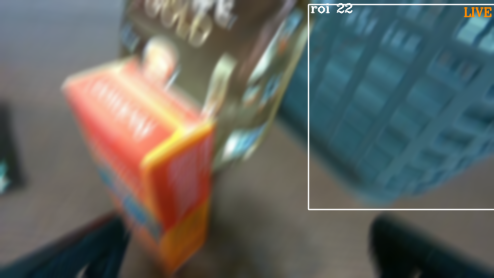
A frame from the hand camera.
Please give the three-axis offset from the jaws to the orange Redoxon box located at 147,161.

Left: 1.5 inches, then up: 0.9 inches, then forward: 0.5 inches.

